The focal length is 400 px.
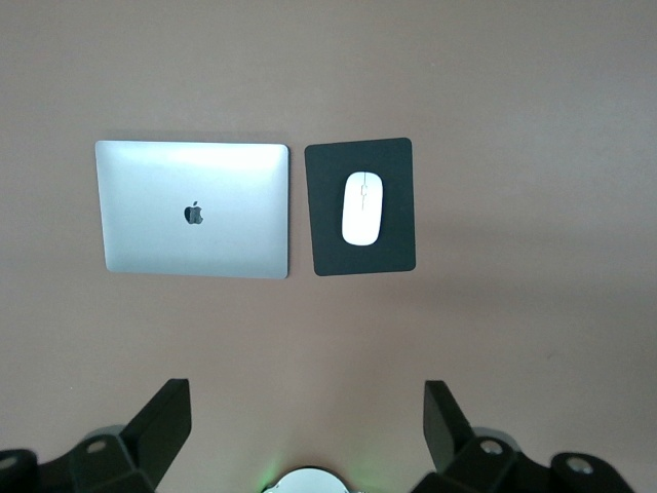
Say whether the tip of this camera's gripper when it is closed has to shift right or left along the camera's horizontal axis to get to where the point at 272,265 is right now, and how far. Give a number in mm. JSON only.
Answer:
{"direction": "left", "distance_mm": 85}

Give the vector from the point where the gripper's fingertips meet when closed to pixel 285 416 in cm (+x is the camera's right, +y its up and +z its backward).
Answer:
(-7.2, -23.4, -54.6)

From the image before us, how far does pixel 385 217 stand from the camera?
629mm

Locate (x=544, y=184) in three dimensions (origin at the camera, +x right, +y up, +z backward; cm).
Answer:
(32.7, 10.2, -60.8)

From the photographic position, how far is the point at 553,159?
0.600 meters

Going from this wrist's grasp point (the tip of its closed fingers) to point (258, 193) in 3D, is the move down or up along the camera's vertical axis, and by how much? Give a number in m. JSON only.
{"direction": "up", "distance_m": 0.151}

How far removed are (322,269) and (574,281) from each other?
407 millimetres

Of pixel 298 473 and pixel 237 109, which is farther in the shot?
pixel 298 473

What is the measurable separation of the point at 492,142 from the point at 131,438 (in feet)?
2.005

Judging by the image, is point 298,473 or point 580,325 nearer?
point 580,325

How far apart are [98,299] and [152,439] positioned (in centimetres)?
65.9

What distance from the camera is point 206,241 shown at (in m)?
0.642

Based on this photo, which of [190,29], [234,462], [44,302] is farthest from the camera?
[234,462]

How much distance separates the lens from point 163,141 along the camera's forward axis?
24.38 inches

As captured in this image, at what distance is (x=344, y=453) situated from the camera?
0.721 metres

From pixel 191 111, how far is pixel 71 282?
0.360m

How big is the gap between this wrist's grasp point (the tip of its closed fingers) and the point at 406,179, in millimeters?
499

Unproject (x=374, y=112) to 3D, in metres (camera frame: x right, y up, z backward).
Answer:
(0.064, 0.208, -0.598)

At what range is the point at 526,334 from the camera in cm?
66.0

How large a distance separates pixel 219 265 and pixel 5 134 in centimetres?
39.5

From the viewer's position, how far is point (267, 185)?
2.024 feet

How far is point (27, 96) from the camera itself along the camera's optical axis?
61.5 centimetres

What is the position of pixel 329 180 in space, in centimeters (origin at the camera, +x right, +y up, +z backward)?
(-0.4, 11.0, -62.1)

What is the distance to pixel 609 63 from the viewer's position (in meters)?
0.570

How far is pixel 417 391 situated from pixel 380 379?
68mm

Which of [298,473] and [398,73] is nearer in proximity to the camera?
[398,73]

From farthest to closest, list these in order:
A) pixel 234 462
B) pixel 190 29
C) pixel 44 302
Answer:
pixel 234 462 > pixel 44 302 > pixel 190 29
